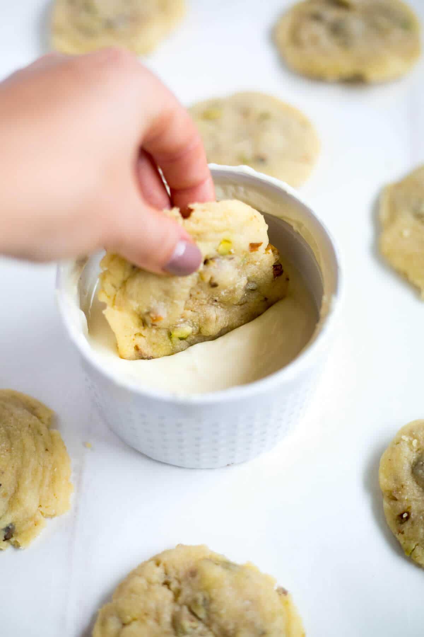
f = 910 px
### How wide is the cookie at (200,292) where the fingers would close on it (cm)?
5.7

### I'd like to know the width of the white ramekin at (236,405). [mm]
93

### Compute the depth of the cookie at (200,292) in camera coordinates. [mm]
295

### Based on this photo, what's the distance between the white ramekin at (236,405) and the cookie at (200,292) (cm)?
4.2

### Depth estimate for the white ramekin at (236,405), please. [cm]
27.3

